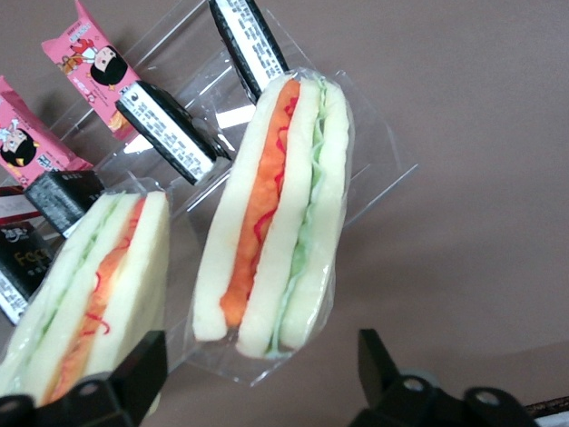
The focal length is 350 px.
what depth is pixel column 325, row 42 at
Answer in centimeters. Digits only. 35
what depth is pixel column 544, row 24 at
Answer in centimeters. Digits only. 33
what depth is pixel column 542, row 248 at
Answer in centimeters. Digits only. 36
what depth is pixel column 209, row 266 at
Answer in centimeters. Digits only. 13
what depth is pixel column 489, row 371 at
Answer in centimeters. Digits only. 37
what depth is pixel column 149, row 404 at
Answer in centimeters. Digits only. 12
From this vantage point, how far off is pixel column 423, row 100? Answer in centimeters. Digits only. 35
Distance between pixel column 423, row 100 and pixel column 489, row 371 please
Answer in centimeters. Digits only. 30
